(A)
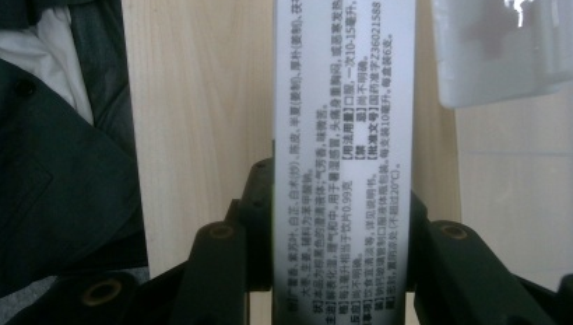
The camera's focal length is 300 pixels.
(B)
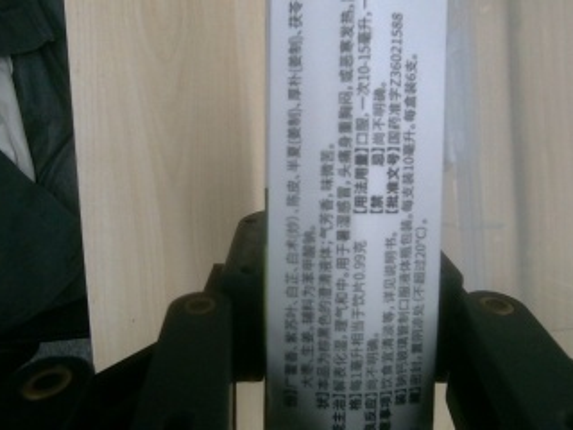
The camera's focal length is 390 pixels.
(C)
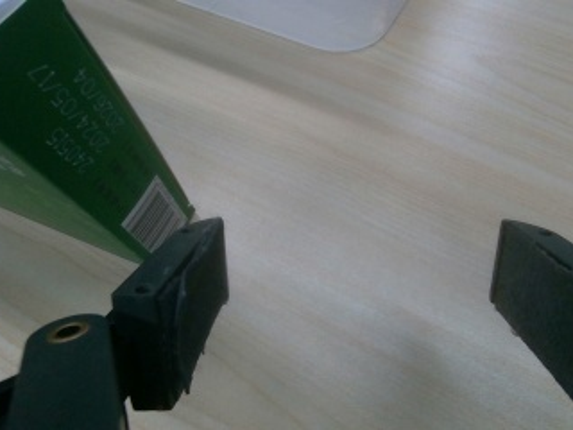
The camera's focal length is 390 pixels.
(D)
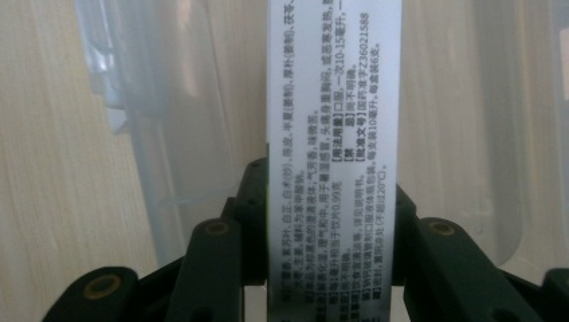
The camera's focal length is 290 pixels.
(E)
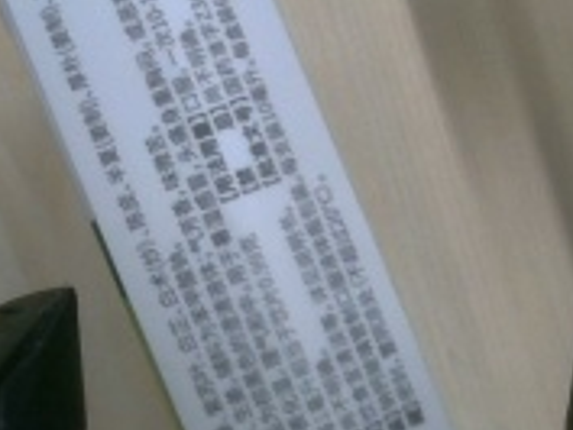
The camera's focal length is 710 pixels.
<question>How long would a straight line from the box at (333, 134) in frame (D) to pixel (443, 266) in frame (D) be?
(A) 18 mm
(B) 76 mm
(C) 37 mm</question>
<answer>C</answer>
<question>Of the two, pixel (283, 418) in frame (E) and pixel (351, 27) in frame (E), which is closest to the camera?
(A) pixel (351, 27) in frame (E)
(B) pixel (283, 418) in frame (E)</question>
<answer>B</answer>
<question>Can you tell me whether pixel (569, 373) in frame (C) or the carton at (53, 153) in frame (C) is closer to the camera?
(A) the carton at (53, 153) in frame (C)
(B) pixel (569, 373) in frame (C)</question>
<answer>B</answer>
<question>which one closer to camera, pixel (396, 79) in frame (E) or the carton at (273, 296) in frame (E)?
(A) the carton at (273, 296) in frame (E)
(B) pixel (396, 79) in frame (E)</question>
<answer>A</answer>
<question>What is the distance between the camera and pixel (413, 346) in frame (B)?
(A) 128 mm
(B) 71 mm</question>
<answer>B</answer>
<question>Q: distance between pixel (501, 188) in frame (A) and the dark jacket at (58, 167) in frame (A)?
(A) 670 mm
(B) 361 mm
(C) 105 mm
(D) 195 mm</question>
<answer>B</answer>
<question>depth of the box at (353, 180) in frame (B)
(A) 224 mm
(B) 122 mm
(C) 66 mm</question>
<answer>C</answer>
